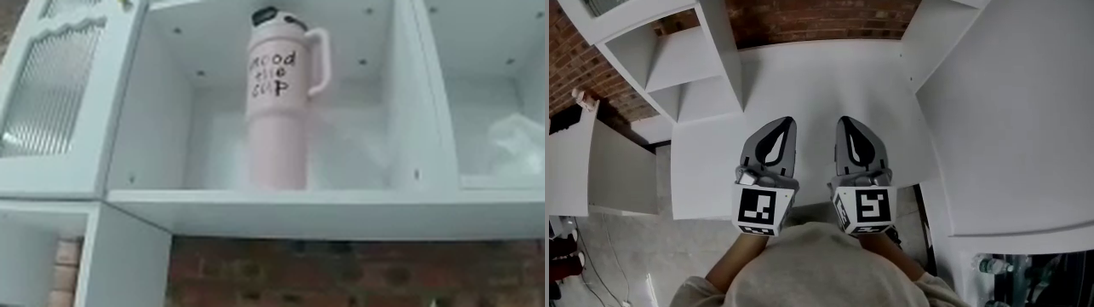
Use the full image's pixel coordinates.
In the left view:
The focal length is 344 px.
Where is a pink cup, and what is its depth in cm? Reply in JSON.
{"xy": [278, 99], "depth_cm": 40.6}
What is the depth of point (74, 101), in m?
0.47
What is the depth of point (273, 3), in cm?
48.3
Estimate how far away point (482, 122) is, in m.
0.55
